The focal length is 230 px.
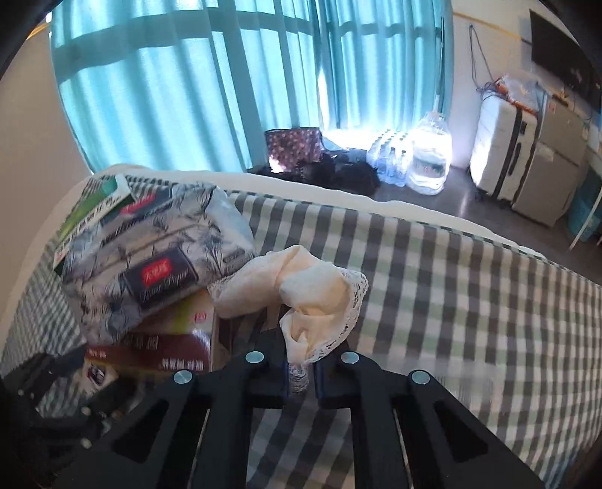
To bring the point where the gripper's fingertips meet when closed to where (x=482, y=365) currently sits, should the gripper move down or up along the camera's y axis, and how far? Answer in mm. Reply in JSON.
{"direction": "down", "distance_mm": 28}

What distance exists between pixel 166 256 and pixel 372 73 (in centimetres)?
174.6

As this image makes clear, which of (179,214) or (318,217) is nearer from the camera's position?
(179,214)

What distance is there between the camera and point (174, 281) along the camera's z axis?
0.103m

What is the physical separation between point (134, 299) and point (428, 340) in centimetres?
15.4

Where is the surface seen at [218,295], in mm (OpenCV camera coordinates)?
(-42, 22, 113)

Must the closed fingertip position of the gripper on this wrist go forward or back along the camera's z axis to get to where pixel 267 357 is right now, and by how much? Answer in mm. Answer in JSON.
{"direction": "back", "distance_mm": 49}

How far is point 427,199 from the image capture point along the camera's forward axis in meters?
1.099

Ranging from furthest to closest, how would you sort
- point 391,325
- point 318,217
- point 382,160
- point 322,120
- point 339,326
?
point 322,120
point 382,160
point 318,217
point 391,325
point 339,326

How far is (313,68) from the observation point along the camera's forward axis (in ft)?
4.040

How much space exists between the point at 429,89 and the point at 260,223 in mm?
1655

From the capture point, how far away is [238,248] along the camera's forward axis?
12.7 cm

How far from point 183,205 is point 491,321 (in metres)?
0.206

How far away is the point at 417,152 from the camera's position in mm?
1005

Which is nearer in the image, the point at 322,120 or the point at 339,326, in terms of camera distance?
the point at 339,326

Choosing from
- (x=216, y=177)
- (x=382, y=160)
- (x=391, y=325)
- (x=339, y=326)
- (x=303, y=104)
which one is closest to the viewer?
(x=339, y=326)

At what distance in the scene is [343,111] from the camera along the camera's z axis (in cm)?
150.0

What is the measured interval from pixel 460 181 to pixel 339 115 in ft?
3.290

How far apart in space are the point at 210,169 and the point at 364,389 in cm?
96.4

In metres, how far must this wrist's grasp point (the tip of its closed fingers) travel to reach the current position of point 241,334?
0.039

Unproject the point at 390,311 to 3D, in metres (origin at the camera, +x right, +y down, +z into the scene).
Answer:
(0.051, 0.034, 0.121)

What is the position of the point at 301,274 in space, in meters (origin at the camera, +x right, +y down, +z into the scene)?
(0.001, 0.010, 0.106)

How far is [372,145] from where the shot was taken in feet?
3.821

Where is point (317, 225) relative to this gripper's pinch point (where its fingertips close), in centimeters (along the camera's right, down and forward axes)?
(1.0, -5.4, 2.9)

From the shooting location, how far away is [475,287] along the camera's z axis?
11.3 centimetres

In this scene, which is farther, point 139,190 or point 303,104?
point 303,104

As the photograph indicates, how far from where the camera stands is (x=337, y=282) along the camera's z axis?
0.325ft
